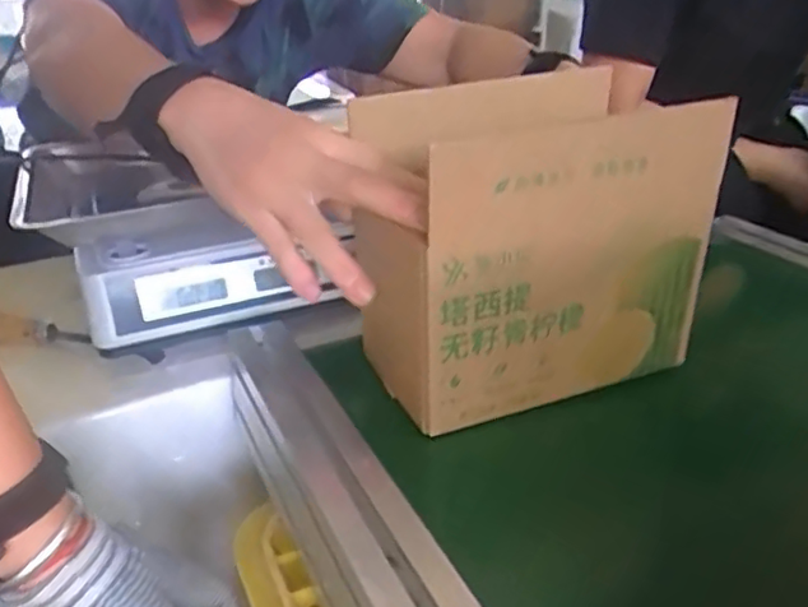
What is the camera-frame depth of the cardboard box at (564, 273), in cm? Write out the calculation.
Opposite edges: (354, 244), (709, 244)
Real size across the line of sight ~ 20.8 cm
Size in the image = 709 - 354 = 355 px
Focal length ~ 720 px
Depth = focal length * real size / size in the image = 720 * 20.8 / 355 = 42.2 cm
